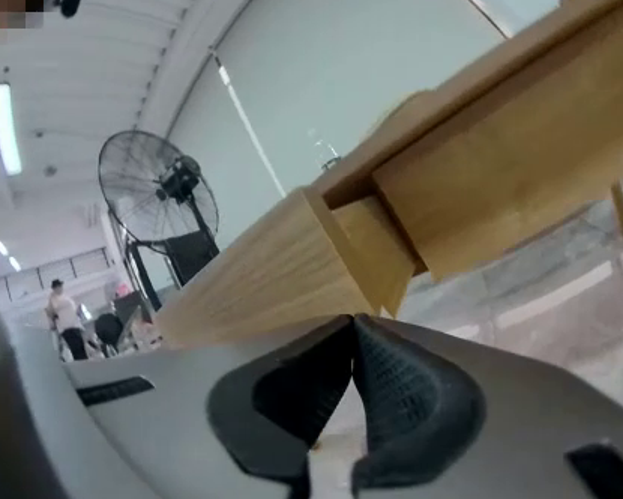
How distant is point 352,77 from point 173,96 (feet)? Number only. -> 7.6
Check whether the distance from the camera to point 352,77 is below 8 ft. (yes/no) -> Yes
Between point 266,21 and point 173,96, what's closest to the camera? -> point 266,21
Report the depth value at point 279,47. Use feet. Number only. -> 4.5
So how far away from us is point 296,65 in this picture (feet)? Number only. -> 4.4
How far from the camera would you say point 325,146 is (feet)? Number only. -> 4.7
